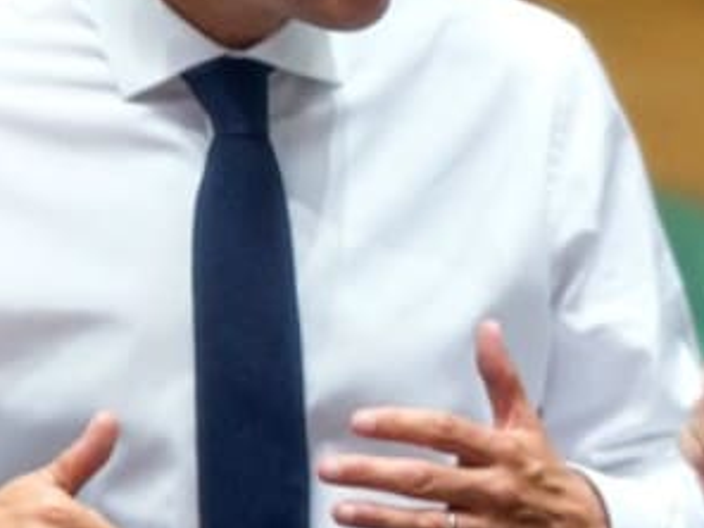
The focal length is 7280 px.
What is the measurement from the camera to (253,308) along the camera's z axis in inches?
204

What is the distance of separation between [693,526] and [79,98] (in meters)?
0.54

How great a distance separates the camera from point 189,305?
521 cm

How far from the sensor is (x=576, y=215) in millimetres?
5322

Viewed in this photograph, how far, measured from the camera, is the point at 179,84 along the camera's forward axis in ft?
17.2

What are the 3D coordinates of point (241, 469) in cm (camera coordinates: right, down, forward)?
(-8, 15, 516)

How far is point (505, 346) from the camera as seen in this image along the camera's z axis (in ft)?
17.1

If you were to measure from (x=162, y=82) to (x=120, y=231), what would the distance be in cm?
11

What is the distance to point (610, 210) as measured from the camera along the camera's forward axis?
5.36m

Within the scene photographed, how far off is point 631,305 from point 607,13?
8.44 m

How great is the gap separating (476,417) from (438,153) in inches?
7.7

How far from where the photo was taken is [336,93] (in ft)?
17.4

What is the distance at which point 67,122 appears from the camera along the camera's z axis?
5.23 meters

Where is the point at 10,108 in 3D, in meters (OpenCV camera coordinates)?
(-0.24, -0.11, 5.22)

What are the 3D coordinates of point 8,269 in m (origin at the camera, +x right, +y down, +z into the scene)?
(-0.24, 0.00, 5.15)

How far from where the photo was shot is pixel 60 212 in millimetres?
5196

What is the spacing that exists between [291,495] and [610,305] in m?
0.31

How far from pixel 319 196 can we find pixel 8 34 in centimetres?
26
